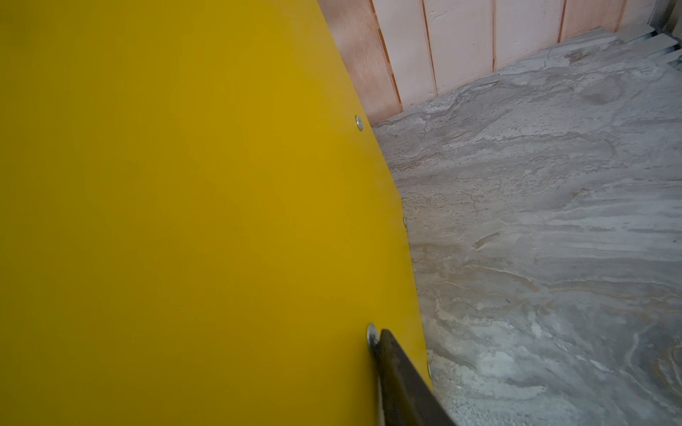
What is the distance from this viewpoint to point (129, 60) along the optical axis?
0.044 meters

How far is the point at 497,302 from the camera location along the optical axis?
193 millimetres

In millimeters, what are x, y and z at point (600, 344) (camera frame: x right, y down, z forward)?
(179, 82, 156)

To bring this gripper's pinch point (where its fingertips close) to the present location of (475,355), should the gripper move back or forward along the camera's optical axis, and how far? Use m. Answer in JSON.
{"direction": "forward", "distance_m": 0.088}

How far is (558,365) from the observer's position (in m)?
0.160

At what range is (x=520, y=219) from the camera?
0.215 meters

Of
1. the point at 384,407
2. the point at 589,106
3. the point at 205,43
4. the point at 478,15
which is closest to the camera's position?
the point at 205,43

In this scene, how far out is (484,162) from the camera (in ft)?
0.851

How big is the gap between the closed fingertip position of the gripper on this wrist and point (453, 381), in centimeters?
14.8

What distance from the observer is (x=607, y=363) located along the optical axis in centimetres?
15.1

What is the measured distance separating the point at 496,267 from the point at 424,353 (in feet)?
0.308

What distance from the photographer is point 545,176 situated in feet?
0.730

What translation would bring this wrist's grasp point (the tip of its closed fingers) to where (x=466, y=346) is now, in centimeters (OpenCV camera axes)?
(11.0, 5.0, 9.3)

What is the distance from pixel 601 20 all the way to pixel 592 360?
34.5 centimetres

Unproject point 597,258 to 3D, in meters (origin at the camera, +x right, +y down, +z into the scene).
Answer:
(0.202, 0.034, 0.177)

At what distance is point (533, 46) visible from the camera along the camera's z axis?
296 millimetres

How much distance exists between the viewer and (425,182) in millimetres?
283

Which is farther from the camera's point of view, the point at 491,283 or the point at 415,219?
the point at 415,219

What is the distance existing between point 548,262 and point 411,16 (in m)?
0.276

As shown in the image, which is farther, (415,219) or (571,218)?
(415,219)

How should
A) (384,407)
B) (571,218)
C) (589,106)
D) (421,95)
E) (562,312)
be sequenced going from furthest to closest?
(421,95) > (589,106) > (571,218) > (562,312) > (384,407)

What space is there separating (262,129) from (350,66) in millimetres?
311

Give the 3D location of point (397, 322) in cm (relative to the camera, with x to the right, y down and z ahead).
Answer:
(4.1, 6.2, 14.0)

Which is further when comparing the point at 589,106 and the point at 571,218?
the point at 589,106

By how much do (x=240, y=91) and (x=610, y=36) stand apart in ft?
1.364

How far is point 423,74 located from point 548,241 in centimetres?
24.2

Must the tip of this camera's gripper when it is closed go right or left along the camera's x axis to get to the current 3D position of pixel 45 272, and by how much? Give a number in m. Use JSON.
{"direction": "left", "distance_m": 0.038}
